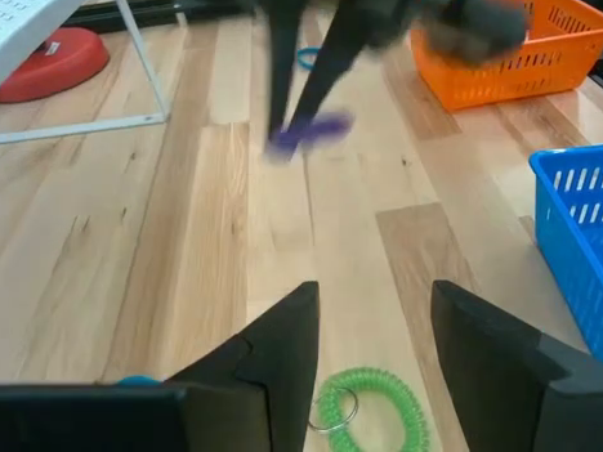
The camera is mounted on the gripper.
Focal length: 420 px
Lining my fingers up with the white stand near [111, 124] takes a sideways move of 23.4 cm to the left.
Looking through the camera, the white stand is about 40.0 cm away.
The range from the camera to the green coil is 20.3 cm.
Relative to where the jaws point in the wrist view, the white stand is 1.0 cm up.
